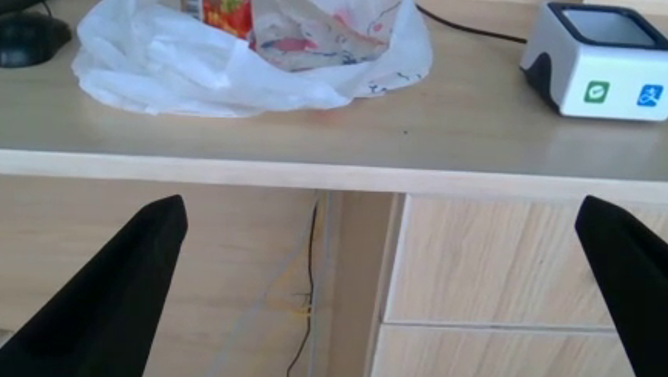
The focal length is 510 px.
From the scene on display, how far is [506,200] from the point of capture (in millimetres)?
345

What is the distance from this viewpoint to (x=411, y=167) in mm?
329

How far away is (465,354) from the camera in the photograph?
1.450 ft

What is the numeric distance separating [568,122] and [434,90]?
109 millimetres

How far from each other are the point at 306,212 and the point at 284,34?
1.367 feet

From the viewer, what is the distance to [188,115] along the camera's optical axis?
36.8 centimetres

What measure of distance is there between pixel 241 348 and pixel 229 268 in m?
0.243

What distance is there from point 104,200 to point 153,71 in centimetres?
58.2

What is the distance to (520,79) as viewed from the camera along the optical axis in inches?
18.05

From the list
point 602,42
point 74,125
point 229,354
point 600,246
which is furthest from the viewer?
point 229,354

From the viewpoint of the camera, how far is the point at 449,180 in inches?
13.05

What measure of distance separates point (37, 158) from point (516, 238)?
12.95 inches

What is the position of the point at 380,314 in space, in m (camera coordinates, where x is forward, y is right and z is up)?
(0.415, 0.038, -0.107)

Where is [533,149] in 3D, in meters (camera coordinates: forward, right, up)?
(0.357, 0.141, 0.027)

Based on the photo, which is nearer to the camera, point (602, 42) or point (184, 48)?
point (184, 48)

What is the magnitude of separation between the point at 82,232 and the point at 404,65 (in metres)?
0.741

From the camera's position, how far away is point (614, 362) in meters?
0.453

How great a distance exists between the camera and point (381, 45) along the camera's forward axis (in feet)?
1.512

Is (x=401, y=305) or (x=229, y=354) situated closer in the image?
(x=401, y=305)

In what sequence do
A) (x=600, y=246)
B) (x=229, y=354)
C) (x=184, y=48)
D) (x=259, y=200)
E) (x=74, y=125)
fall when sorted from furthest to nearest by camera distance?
(x=229, y=354), (x=259, y=200), (x=74, y=125), (x=184, y=48), (x=600, y=246)

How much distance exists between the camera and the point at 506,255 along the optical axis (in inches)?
14.71

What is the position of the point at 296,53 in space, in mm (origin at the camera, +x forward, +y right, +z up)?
(455, -33, 118)

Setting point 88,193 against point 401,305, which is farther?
point 88,193
